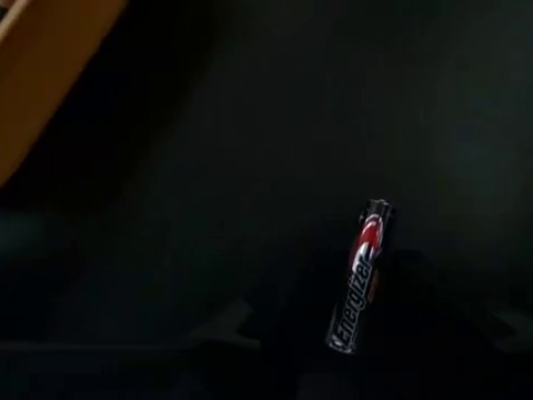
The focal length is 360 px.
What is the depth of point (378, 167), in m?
0.109
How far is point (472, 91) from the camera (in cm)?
10.9
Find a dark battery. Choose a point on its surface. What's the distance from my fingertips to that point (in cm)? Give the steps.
Where the fingertips would meet: at (349, 266), depth ≈ 11.0 cm
Dark battery: at (351, 311), depth ≈ 9.7 cm
Ahead = object depth − fingertip depth = 9.7 − 11.0 = -1.3 cm
Right of the fingertips ≈ -0.1 cm
Down from the fingertips ≈ 1.0 cm
Straight-line distance = √(ahead² + right² + down²) = √((-1.3)² + (-0.1)² + 1.0²) = 1.6 cm
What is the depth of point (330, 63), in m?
0.114
